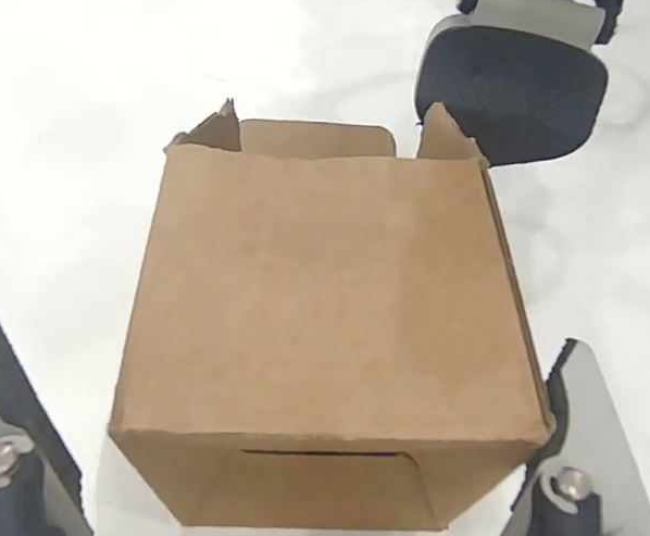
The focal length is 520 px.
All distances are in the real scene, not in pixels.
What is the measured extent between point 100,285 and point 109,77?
5.76 inches

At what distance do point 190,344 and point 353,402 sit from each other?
3.2 cm

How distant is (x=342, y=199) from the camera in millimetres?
120

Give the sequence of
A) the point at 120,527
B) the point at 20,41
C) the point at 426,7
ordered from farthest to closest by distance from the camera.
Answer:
the point at 426,7 > the point at 20,41 > the point at 120,527

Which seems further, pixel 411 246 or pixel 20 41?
pixel 20 41

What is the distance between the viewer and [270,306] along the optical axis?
4.00 inches

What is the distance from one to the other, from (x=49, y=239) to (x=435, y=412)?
0.191m

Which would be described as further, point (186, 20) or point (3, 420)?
point (186, 20)

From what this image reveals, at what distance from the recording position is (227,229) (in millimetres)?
113

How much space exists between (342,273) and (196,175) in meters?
0.045

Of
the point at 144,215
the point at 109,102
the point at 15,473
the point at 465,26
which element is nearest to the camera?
the point at 15,473

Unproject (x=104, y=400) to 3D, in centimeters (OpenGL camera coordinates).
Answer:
(-7.8, -4.6, -17.5)

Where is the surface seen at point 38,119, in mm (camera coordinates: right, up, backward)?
(-150, 78, -269)

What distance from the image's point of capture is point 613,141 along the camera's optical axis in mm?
284

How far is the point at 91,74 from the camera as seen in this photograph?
29.5 cm

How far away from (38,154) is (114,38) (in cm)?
10.8

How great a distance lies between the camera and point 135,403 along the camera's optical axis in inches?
3.56

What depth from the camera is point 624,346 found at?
203 mm

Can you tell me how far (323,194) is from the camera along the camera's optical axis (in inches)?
4.76

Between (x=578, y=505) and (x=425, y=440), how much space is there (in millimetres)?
26

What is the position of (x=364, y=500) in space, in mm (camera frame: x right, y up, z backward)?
(10, -56, -122)

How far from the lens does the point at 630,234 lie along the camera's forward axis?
24.2 centimetres

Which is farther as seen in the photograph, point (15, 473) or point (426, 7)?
point (426, 7)
